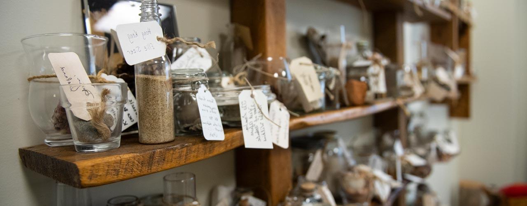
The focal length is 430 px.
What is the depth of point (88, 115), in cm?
50.2
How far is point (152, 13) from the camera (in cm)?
56.6
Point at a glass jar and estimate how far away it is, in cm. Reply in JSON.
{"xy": [50, 86], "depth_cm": 58.2}
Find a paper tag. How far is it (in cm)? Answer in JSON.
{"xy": [74, 76], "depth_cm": 53.3}
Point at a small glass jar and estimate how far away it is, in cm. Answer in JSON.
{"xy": [233, 102], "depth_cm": 66.5}
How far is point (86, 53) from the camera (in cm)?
60.9
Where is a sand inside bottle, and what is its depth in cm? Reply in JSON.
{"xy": [155, 108], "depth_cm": 55.4}
